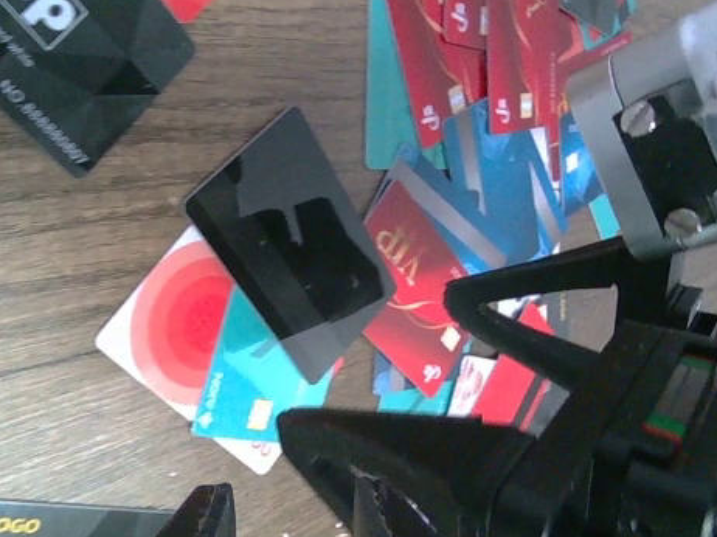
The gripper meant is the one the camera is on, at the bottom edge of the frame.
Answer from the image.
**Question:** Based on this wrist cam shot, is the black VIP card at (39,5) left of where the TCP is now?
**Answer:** yes

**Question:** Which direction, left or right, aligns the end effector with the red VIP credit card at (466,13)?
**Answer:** For the red VIP credit card at (466,13), it's right.

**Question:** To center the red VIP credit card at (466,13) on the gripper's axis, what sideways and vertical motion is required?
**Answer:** To line the gripper up with the red VIP credit card at (466,13) in its own frame, it should move 6.9cm right and 7.3cm up.

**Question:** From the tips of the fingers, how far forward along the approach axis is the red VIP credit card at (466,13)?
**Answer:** 19.5cm from the fingertips.

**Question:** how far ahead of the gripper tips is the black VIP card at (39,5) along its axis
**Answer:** Around 9.4cm to go.

